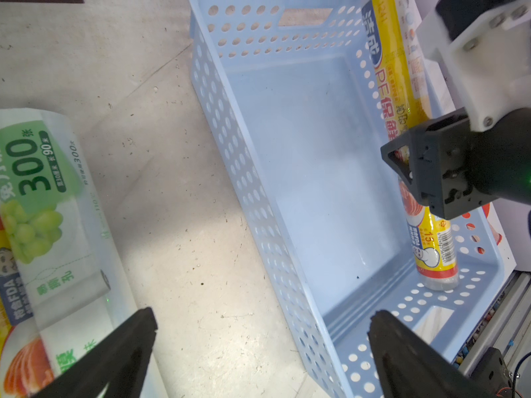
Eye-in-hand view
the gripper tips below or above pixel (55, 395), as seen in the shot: above
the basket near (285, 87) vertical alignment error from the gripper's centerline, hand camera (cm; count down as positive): -7.5
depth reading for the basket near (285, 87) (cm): 27.5
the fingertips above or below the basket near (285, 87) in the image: below
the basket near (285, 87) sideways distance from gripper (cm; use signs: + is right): 2.3
